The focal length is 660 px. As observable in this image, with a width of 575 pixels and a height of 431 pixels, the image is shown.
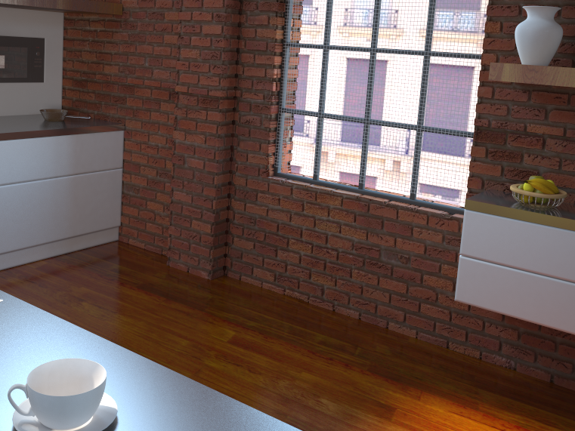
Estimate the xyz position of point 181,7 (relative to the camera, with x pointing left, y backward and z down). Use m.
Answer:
(0.66, -4.04, -1.30)

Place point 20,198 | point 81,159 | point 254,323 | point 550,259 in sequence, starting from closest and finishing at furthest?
point 550,259
point 254,323
point 20,198
point 81,159

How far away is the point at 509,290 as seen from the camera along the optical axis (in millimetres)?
2979

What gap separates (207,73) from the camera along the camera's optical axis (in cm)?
401

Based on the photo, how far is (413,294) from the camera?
362 centimetres

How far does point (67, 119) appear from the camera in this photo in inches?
185

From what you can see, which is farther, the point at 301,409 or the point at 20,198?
the point at 20,198

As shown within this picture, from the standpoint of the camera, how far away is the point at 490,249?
2992mm

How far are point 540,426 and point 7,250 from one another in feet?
10.2

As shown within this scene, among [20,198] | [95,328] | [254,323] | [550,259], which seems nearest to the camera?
[550,259]

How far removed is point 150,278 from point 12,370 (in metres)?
3.06

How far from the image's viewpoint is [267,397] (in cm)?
295

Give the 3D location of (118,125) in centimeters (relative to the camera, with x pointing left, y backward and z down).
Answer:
(120, -463, -63)

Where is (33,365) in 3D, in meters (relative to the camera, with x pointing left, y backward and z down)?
(0.45, -1.20, 0.26)

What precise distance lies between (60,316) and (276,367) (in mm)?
1210

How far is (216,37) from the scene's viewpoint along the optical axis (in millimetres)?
3922

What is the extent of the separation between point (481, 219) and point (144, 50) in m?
2.61

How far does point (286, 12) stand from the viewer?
3851mm

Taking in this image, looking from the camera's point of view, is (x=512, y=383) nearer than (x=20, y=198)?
Yes

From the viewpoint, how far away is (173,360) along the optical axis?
10.5 feet

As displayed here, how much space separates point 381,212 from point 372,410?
1.11 meters

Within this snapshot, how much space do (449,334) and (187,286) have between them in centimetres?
157

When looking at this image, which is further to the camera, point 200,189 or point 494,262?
point 200,189
